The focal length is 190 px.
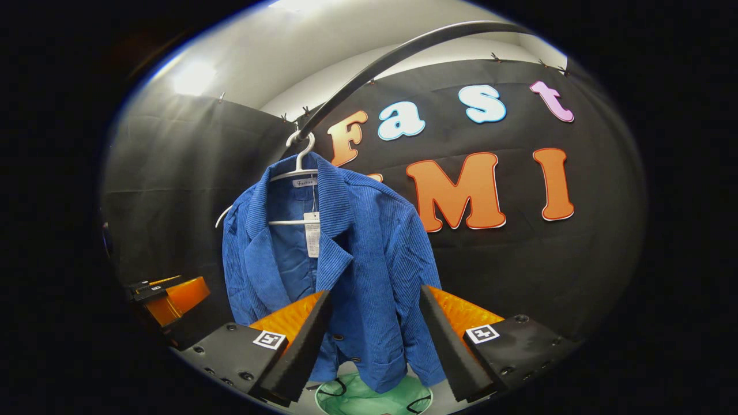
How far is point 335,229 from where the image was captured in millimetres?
261

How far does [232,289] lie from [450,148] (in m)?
0.875

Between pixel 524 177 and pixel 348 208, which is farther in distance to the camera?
pixel 524 177

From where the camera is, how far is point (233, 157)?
773 millimetres

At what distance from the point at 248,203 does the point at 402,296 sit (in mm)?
354

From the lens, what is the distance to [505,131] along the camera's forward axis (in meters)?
0.522

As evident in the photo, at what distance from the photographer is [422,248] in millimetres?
279

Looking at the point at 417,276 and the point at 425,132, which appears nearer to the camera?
the point at 417,276

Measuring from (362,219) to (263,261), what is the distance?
198mm

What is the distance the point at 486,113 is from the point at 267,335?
3.018ft

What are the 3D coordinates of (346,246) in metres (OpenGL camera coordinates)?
(-0.038, -0.061, -0.282)

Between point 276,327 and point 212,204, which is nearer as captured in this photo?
point 276,327

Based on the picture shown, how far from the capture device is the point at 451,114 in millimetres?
651

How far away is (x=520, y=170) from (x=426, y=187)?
401mm

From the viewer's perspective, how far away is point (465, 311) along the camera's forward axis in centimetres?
9.1

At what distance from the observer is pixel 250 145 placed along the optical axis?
856mm

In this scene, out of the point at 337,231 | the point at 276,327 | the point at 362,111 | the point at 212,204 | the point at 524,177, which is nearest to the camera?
the point at 276,327

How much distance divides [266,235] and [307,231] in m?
0.081

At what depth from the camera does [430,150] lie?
0.705 meters

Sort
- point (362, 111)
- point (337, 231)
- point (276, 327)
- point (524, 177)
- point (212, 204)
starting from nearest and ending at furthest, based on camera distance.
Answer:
point (276, 327) < point (337, 231) < point (524, 177) < point (212, 204) < point (362, 111)

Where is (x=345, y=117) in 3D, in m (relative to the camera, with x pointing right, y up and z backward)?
(-0.154, 0.652, -0.985)

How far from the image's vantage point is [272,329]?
2.92 inches

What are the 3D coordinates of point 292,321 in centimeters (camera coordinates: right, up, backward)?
(-4.8, -7.7, -8.7)
